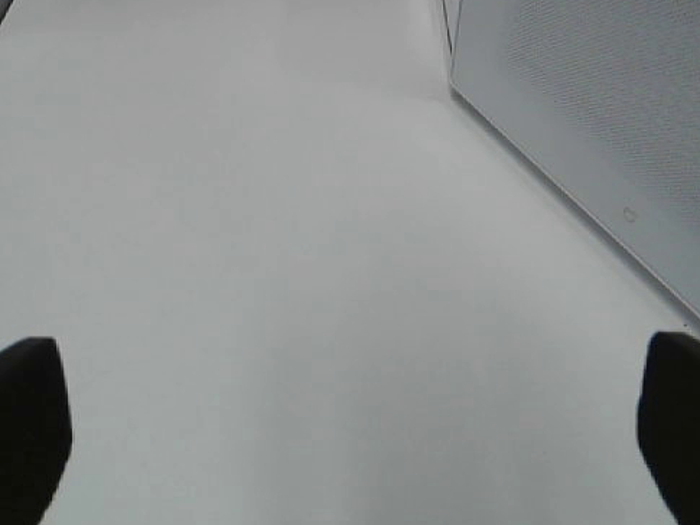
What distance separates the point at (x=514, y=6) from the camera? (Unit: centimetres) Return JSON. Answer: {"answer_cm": 43.2}
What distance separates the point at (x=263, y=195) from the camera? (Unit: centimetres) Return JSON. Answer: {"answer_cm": 47.1}
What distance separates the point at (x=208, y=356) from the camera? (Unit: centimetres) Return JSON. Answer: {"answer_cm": 39.7}
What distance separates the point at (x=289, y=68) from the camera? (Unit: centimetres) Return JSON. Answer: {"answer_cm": 55.1}
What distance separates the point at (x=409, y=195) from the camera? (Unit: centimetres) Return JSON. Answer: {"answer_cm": 46.9}
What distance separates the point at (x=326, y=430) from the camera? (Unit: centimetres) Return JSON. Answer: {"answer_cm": 37.1}
